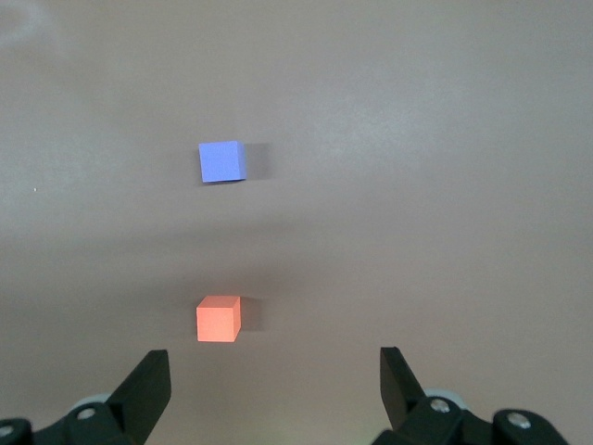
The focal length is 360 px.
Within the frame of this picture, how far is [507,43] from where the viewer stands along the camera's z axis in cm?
56.4

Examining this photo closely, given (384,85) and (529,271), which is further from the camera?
(529,271)

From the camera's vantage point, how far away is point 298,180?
0.613m

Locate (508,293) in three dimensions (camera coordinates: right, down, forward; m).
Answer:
(0.371, 0.123, 0.630)

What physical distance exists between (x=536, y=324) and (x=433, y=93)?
44.8 centimetres

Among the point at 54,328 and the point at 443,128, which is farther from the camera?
the point at 54,328

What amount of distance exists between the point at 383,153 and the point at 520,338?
16.47 inches

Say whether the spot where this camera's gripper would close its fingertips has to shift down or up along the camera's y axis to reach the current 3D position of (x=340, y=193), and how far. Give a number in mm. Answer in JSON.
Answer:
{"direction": "up", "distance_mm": 112}

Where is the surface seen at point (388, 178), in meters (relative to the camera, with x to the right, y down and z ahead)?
(0.152, -0.077, 0.606)

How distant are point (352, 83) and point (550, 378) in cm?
63.9

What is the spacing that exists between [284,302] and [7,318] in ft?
1.746

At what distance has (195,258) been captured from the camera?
2.110ft

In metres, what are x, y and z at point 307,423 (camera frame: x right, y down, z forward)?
(0.016, 0.385, 0.688)

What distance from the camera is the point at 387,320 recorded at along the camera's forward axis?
64.7 cm

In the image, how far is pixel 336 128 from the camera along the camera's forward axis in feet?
1.958

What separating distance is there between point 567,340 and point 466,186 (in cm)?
34.0

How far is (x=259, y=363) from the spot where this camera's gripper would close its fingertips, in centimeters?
55.0

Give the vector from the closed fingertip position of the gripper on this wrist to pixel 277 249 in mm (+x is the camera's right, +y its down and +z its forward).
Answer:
(-27, -14, 470)

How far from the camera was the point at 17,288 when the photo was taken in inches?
26.27

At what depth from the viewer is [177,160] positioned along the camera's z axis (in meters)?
0.616

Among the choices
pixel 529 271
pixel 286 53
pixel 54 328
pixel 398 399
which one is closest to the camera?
pixel 398 399

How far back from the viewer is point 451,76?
57.6cm

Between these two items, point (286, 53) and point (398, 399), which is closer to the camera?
point (398, 399)

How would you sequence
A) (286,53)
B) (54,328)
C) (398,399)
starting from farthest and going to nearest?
(54,328) > (286,53) > (398,399)

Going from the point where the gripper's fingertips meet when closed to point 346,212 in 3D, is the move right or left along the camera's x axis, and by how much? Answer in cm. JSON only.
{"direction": "right", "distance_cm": 9.4}

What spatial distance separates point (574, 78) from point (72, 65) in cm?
82.2

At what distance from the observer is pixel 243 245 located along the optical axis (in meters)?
0.636
